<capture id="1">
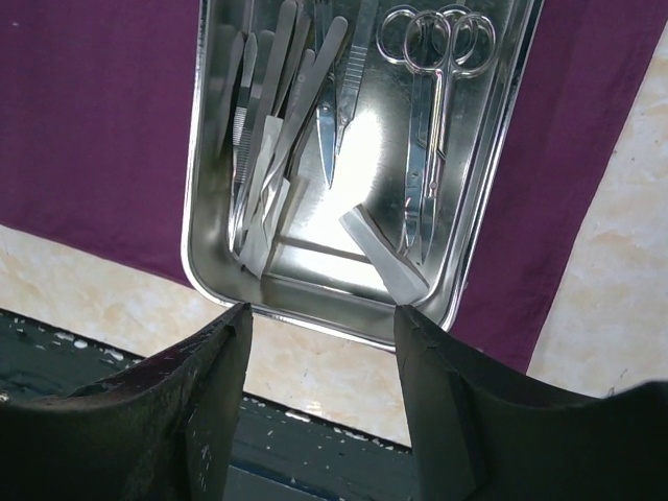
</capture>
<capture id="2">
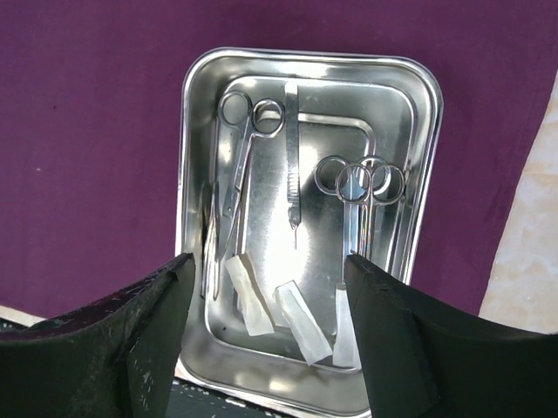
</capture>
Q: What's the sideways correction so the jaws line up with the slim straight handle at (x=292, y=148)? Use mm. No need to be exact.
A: 14 mm right.
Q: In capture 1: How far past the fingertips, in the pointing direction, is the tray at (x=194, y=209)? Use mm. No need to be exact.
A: ~93 mm.
